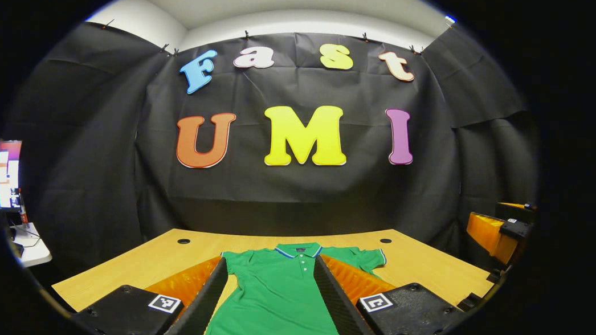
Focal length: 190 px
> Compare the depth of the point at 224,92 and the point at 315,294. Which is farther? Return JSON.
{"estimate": "point at 224,92"}
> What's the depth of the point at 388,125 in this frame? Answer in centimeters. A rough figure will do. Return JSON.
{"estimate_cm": 76}
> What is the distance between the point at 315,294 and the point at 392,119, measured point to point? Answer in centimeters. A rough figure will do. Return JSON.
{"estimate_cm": 83}
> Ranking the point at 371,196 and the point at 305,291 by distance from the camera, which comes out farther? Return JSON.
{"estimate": "point at 371,196"}
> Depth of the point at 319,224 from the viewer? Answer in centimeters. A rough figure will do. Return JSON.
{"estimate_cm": 73}
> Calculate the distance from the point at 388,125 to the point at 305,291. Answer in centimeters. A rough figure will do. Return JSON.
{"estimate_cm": 81}
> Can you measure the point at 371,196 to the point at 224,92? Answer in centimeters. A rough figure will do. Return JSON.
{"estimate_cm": 87}
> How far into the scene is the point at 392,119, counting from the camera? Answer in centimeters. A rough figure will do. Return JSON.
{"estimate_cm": 76}
